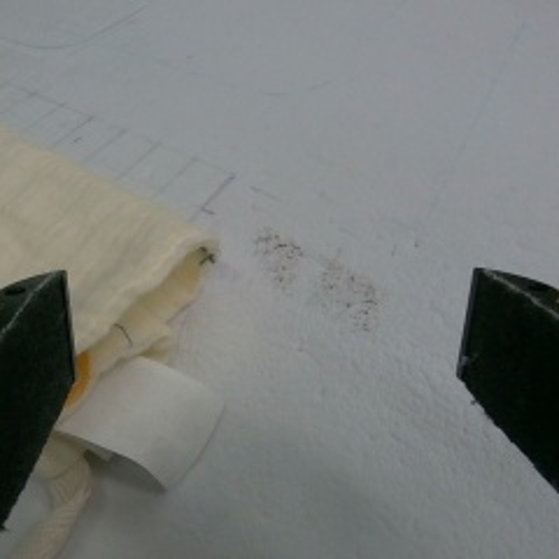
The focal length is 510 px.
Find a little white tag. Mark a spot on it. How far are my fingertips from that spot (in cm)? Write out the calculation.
Where the fingertips would meet: pixel (253, 308), depth ≈ 11.2 cm
Little white tag: pixel (145, 425), depth ≈ 13.8 cm
Forward = object depth − fingertip depth = 13.8 − 11.2 = 2.6 cm
Right of the fingertips ≈ -2.7 cm
Down from the fingertips ≈ 3.3 cm
Straight-line distance = √(forward² + right² + down²) = √(2.6² + (-2.7)² + 3.3²) = 5.0 cm
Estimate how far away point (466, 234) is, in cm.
18.8
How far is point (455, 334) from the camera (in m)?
0.160
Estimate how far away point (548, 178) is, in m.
0.208
